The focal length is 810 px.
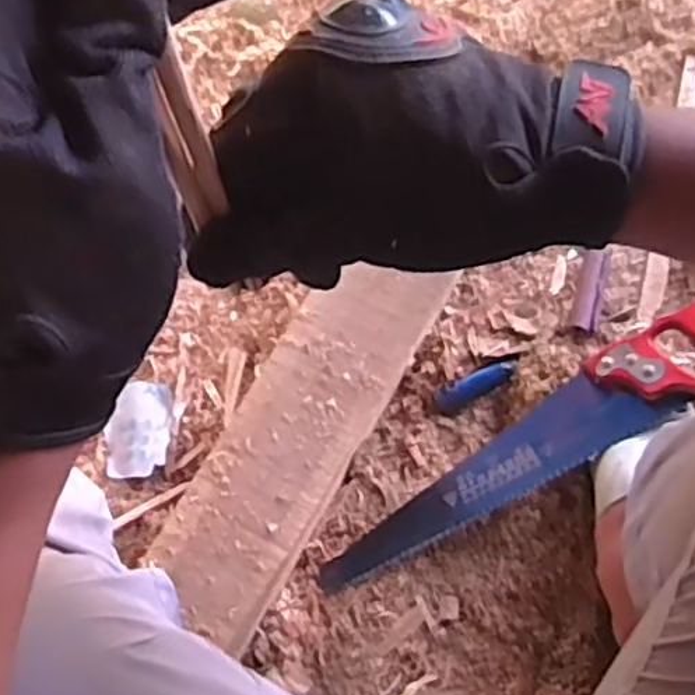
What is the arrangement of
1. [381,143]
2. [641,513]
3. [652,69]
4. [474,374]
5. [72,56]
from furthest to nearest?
1. [652,69]
2. [474,374]
3. [641,513]
4. [381,143]
5. [72,56]

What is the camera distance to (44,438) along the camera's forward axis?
0.826ft

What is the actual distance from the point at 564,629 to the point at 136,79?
0.684 meters

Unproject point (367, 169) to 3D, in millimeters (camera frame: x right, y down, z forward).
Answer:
(7, -57, 268)

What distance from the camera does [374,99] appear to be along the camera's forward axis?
0.855 feet

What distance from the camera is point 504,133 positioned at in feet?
0.860

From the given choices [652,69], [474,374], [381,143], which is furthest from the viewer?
[652,69]

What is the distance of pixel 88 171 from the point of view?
0.211 meters

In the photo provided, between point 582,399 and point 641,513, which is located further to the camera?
point 582,399

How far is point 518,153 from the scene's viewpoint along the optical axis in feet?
0.860

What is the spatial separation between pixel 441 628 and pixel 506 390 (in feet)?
0.805

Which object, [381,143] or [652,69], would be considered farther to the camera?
[652,69]

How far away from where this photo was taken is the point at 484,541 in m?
0.796

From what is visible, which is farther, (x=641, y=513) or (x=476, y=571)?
(x=476, y=571)

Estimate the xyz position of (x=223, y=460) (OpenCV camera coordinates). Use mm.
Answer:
(-118, 109, 782)

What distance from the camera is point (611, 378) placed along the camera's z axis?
769 millimetres

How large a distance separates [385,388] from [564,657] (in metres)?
0.311

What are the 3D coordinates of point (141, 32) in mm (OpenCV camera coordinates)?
(-52, -81, 221)

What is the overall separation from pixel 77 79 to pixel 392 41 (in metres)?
0.099

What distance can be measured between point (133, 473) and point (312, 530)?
0.203 m

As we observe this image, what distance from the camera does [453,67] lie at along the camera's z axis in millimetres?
266

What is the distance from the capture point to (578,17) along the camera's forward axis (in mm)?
978

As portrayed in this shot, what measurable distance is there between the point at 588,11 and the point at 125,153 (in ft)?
2.960
